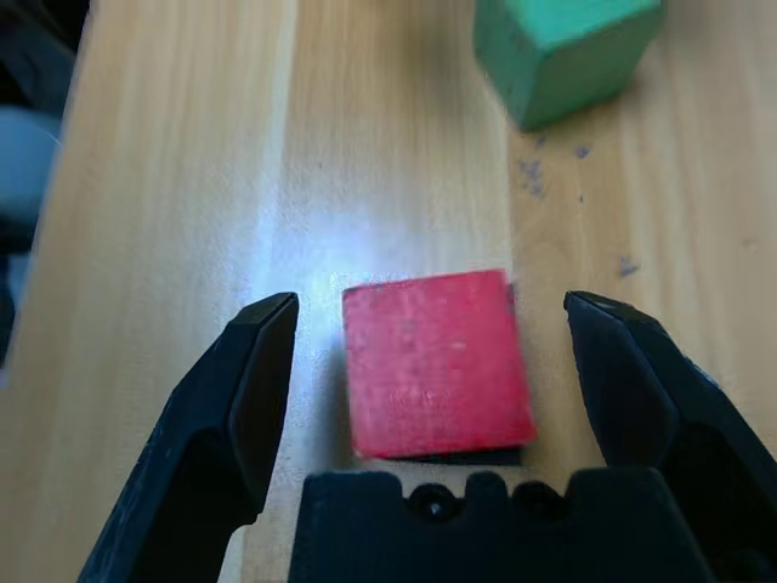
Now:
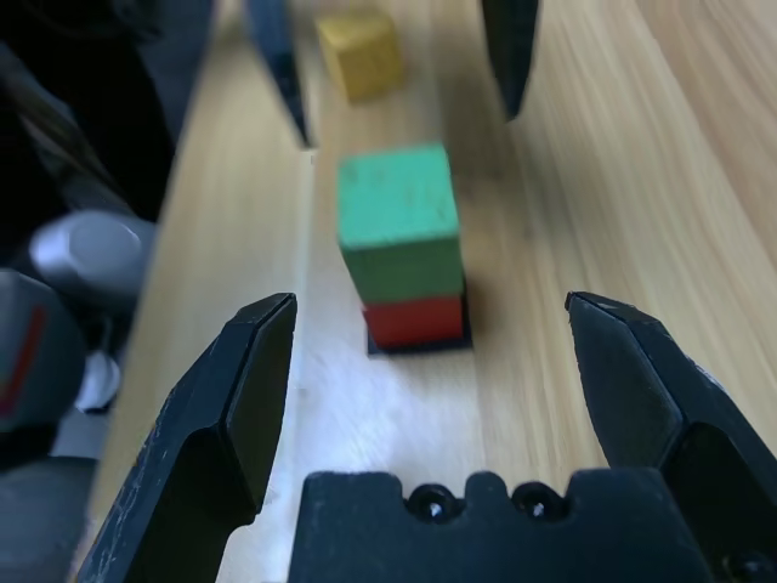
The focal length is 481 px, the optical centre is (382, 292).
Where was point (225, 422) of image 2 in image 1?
on the gripper
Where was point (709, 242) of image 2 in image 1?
out of view
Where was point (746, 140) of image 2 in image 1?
out of view
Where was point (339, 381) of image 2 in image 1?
hidden
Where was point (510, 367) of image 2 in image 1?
hidden
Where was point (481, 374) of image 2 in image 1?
hidden
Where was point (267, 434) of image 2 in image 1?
on the gripper
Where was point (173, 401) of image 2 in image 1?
on the gripper
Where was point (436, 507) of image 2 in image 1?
on the gripper
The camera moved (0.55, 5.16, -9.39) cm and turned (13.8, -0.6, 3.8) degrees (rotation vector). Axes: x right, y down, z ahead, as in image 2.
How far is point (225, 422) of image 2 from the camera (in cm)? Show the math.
In image 1: it moves with the camera, so can't triangulate
Estimated depth ≈ 8.2 cm
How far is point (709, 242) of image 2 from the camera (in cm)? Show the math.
In image 1: out of view, so can't triangulate
Estimated depth ≈ 22.2 cm
